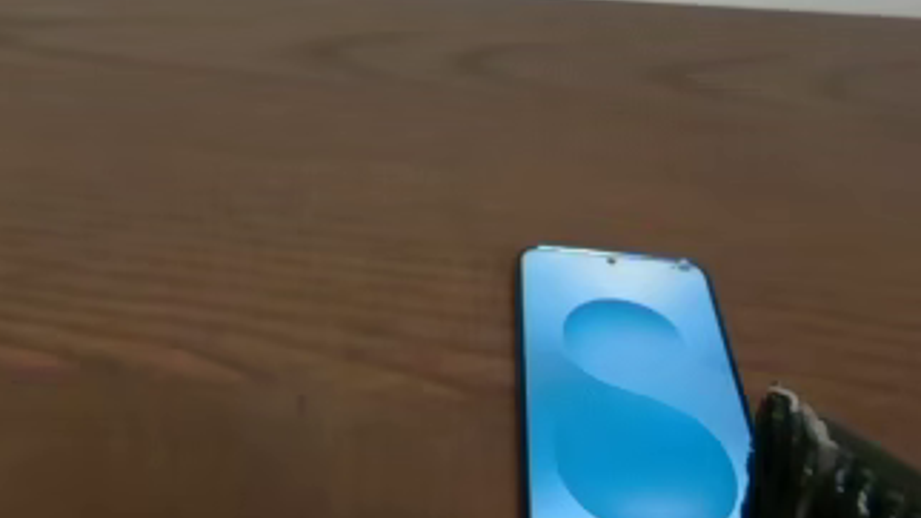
**Question:** Identify whether the phone is left or right of the gripper in the image.
**Answer:** Right.

**Question:** How far does the TCP still need to travel forward to reach the level of the phone?
**Answer:** 16.6 centimetres.

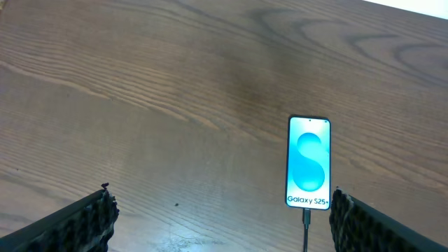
**Question:** Identify whether the phone is left or right of the gripper in the image.
**Answer:** Right.

**Question:** How far does the TCP still need to travel forward to reach the level of the phone?
**Answer:** 25.7 centimetres.

